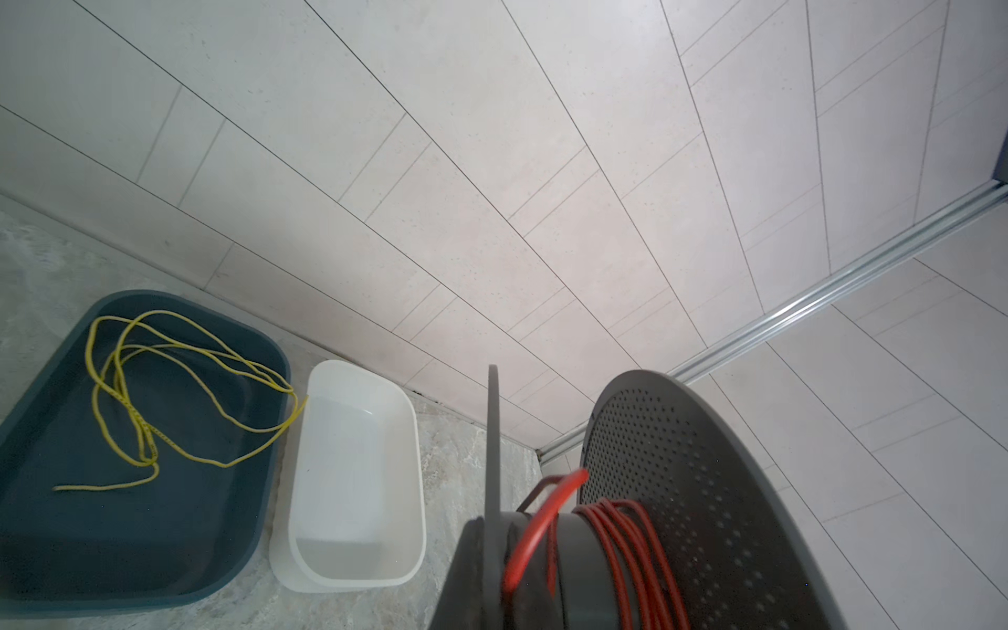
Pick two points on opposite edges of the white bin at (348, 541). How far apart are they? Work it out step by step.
Real size ≈ 24.6 cm
Edge pixels: (347, 363), (347, 590)
Size in pixels = 590 - 363 = 227 px
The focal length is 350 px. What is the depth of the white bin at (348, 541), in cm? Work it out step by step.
Distance = focal length · real size / size in pixels = 350 · 24.6 / 227 = 37.9 cm
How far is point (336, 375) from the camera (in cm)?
47.1
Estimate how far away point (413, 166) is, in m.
0.418
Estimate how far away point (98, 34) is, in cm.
29.9
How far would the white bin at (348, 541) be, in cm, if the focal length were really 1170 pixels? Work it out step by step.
Distance = focal length · real size / size in pixels = 1170 · 24.6 / 227 = 126.8 cm
